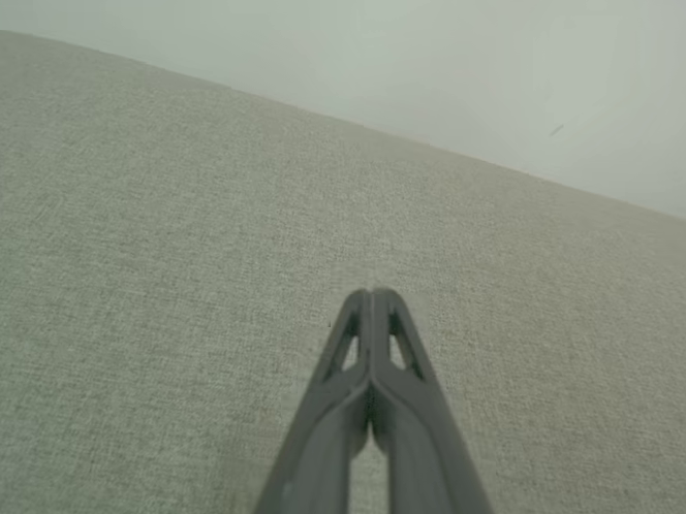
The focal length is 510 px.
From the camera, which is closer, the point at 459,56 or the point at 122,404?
the point at 122,404

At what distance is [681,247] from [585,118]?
23.1 cm

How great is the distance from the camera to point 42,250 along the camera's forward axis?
204 millimetres

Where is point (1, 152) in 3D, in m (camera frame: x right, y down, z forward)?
(-0.166, -0.051, 0.246)

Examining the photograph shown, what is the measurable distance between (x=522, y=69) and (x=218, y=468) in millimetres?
515

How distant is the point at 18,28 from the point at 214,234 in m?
0.450

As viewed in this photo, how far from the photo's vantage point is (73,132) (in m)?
0.275

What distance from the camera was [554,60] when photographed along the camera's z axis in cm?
52.6

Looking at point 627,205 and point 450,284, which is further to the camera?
point 627,205

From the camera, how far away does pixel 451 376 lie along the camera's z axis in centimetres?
20.9

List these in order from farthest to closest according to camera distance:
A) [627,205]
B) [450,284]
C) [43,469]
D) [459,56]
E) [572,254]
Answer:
[459,56]
[627,205]
[572,254]
[450,284]
[43,469]

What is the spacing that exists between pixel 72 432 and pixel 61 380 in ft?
0.064

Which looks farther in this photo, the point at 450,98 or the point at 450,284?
the point at 450,98

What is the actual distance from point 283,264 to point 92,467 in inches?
4.36

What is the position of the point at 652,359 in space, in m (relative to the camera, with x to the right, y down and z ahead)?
(0.160, 0.053, 0.254)

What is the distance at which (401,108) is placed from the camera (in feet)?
1.840

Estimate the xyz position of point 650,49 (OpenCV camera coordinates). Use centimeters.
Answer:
(32.6, -22.2, 51.7)

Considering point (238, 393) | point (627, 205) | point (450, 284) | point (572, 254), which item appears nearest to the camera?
point (238, 393)

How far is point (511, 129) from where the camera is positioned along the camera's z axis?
0.573 meters

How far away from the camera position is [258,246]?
23.7 cm

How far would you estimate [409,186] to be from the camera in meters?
0.324

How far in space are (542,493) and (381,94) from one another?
457mm

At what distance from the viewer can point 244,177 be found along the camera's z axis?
0.920 ft
